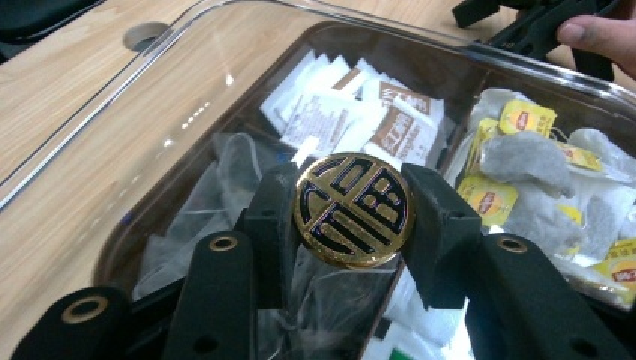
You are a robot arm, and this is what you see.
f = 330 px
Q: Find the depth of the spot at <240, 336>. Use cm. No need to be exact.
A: 5 cm.
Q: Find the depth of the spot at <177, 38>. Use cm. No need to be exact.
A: 33 cm.
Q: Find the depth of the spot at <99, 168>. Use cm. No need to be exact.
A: 25 cm.
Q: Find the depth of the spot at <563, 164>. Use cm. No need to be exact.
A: 18 cm.
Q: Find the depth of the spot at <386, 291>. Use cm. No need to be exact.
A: 15 cm.
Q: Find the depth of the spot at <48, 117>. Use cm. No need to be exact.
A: 27 cm.
